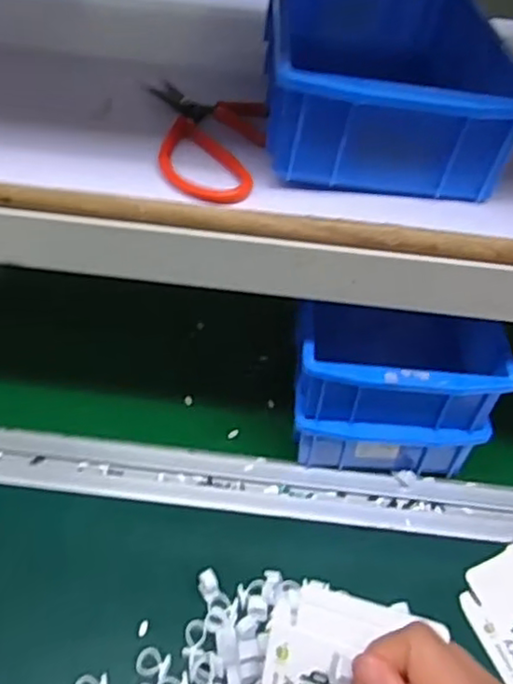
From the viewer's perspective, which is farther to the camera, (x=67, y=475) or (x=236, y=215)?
(x=67, y=475)

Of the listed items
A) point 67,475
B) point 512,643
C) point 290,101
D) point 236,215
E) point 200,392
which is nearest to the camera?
point 290,101

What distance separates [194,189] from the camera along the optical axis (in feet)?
1.085

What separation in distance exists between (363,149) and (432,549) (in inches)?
11.13

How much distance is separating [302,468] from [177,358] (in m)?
0.159

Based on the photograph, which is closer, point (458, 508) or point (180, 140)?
point (180, 140)

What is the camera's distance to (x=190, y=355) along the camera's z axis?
588mm

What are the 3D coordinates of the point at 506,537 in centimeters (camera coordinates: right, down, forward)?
(17.3, 13.1, 47.2)

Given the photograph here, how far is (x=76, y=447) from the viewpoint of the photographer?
500 millimetres

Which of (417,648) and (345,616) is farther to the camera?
(345,616)

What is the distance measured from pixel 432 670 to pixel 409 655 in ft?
0.040

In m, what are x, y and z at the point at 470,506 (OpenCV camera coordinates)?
(0.156, 0.116, 0.494)

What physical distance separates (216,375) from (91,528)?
17.2 cm

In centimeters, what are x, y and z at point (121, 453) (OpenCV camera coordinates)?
(-10.0, 7.9, 50.0)

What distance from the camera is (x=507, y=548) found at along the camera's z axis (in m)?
0.462

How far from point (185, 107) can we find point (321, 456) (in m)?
0.265

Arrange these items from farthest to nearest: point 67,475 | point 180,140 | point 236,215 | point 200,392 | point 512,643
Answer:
point 200,392, point 67,475, point 512,643, point 180,140, point 236,215

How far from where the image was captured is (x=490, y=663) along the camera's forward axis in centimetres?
41.9

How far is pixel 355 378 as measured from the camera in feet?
1.319

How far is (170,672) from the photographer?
0.399m

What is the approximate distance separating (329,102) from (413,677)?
25.6cm

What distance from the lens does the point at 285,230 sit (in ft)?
1.074

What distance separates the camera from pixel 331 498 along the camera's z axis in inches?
19.16
